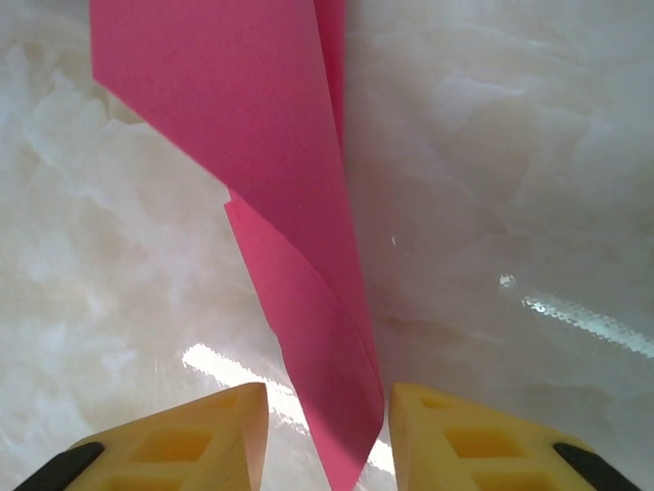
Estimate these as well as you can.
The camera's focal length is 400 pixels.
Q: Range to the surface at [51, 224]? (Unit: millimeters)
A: about 141 mm
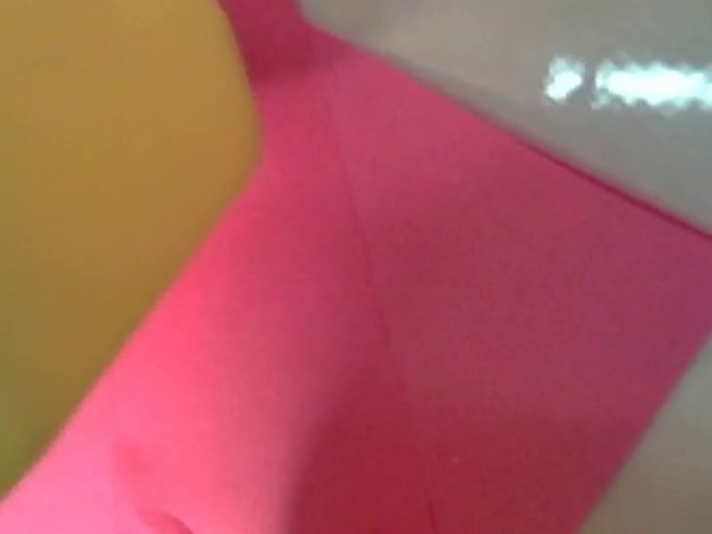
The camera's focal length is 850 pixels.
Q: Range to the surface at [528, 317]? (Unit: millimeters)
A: about 74 mm
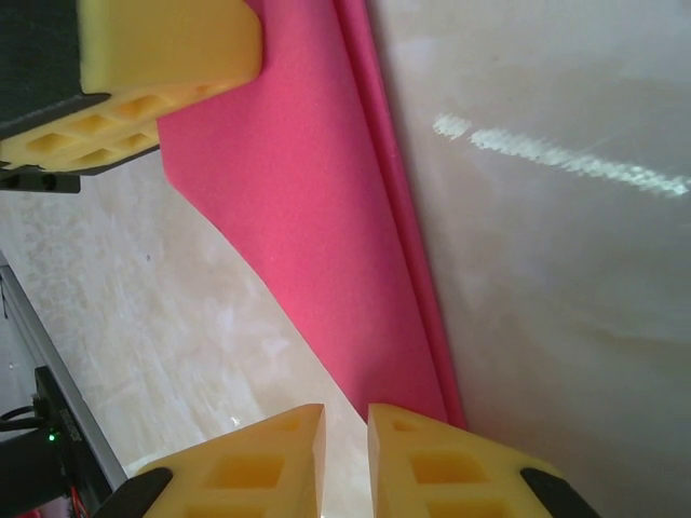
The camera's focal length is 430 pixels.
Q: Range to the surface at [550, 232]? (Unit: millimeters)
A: about 74 mm
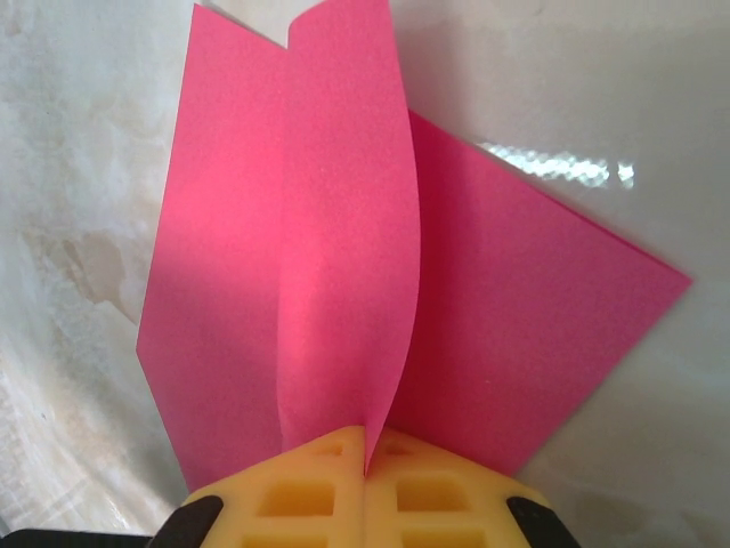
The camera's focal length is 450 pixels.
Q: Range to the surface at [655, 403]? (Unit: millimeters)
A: about 61 mm
